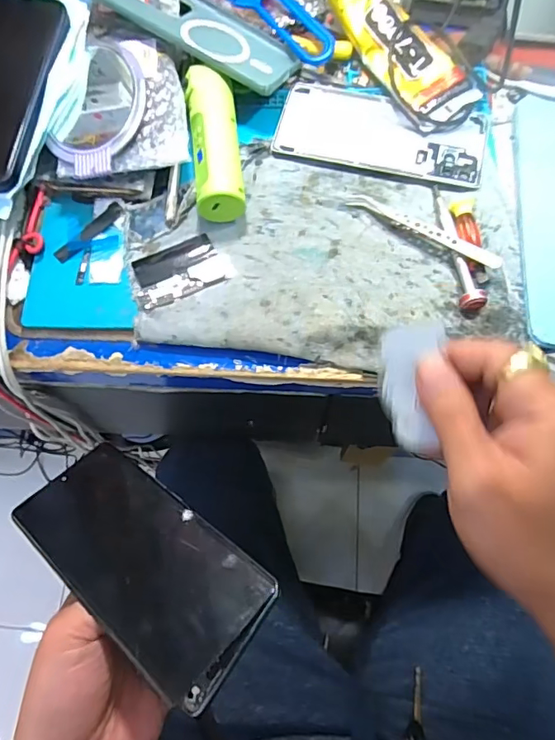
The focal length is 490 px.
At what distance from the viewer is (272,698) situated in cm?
42.8

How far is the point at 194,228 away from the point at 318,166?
11.0 centimetres

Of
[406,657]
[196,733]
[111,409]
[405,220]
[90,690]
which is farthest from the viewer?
[111,409]

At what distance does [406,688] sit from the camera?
450mm

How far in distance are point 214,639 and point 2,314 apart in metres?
0.26

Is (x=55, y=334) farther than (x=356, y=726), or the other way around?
(x=356, y=726)

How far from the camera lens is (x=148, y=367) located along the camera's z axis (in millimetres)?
345

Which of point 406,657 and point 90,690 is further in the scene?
point 406,657

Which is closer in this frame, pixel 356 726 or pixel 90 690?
pixel 90 690

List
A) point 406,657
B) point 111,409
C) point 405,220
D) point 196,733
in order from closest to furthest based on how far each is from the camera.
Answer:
point 405,220, point 196,733, point 406,657, point 111,409

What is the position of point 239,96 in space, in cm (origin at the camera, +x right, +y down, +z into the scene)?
(-3.1, -22.2, 40.0)

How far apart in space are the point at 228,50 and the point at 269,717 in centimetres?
55.0

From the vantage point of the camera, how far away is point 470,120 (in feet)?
1.28

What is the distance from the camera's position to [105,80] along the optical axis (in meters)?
0.49

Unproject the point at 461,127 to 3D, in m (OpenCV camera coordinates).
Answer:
(0.144, -0.190, 0.388)

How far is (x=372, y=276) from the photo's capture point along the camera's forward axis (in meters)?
0.35

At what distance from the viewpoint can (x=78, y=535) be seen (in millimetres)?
295

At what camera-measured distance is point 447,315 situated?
340 mm

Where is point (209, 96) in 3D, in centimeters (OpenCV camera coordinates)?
(-5.1, -20.3, 36.6)

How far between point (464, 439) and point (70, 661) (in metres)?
0.22

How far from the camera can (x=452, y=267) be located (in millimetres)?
350

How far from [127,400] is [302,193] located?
33.6 cm

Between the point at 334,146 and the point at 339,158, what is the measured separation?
11 mm
